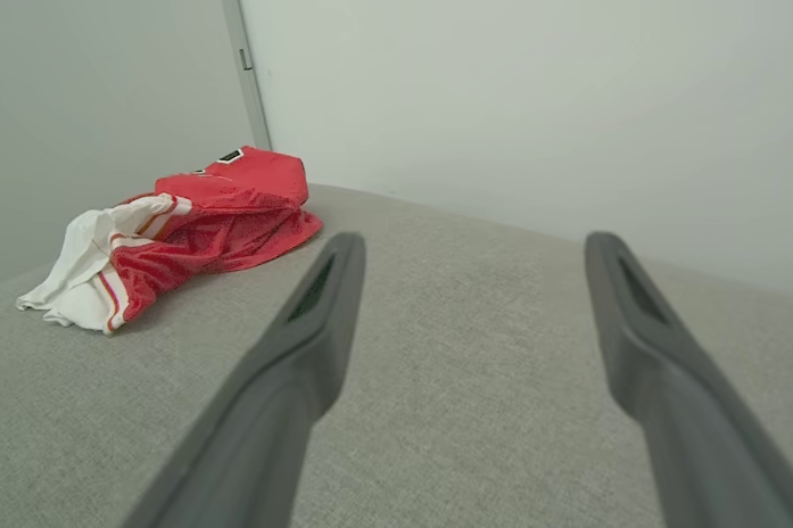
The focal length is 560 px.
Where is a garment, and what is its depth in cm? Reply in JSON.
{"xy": [224, 219], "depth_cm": 45.6}
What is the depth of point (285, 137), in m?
1.00
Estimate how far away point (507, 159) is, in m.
0.72
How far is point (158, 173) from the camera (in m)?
0.88
